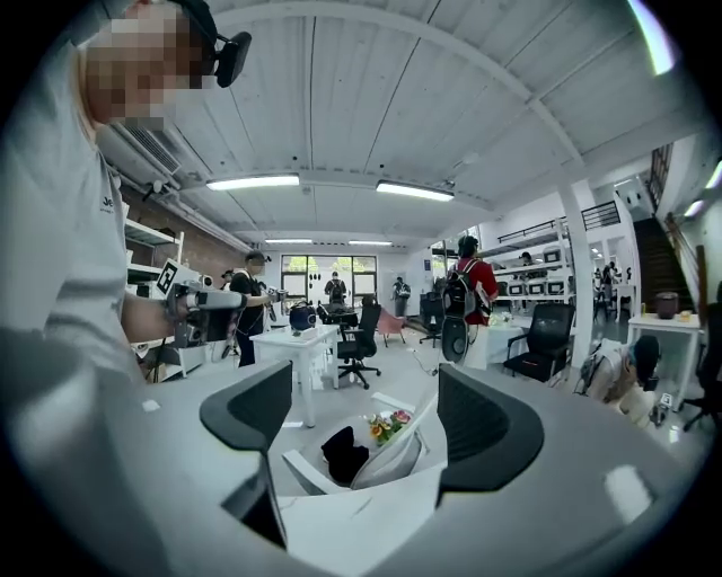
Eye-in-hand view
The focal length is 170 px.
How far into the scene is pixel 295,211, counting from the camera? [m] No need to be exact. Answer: Roughly 3.4 m.
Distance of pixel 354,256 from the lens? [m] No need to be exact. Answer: Roughly 5.2 m.
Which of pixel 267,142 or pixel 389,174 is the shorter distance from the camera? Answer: Pixel 267,142.
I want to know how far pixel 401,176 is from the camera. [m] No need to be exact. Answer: Roughly 2.3 m.
